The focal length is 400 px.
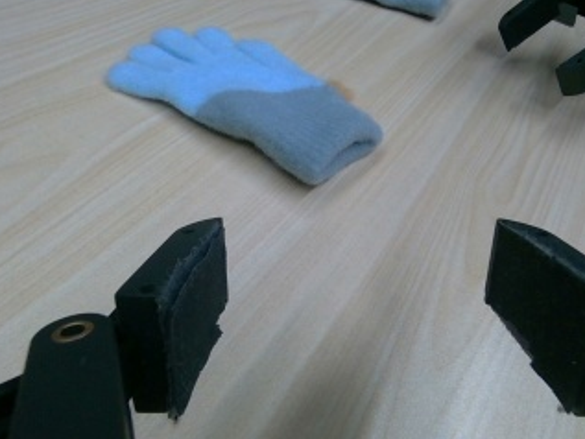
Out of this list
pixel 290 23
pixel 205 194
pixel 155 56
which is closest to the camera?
pixel 205 194

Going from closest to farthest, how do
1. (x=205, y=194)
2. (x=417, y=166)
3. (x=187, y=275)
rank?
1. (x=187, y=275)
2. (x=205, y=194)
3. (x=417, y=166)

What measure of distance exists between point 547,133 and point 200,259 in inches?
9.14

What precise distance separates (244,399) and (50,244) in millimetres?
87

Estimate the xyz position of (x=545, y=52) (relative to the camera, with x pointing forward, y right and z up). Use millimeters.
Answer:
(297, 197, 131)

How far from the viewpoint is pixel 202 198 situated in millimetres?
167

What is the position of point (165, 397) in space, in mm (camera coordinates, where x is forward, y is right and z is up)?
(70, -22, -30)

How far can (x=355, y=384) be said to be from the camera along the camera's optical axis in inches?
5.00

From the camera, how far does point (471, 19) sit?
31.4 cm

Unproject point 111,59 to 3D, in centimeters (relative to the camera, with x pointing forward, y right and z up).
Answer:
(21.7, -9.4, 8.4)

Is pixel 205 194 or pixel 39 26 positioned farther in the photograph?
pixel 39 26

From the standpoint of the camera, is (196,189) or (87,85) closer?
(196,189)

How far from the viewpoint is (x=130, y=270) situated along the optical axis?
0.144 m

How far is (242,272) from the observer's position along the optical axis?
5.83 inches

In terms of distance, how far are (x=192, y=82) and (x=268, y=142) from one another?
56mm

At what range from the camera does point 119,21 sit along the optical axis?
0.241 metres

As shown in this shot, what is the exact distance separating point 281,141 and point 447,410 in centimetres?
11.7

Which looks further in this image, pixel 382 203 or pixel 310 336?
pixel 382 203

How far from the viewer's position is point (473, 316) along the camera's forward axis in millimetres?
147

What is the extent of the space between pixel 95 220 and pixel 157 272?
0.316 feet

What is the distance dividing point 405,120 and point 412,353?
132 millimetres

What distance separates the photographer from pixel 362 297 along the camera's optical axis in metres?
0.147

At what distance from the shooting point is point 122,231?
15.3cm
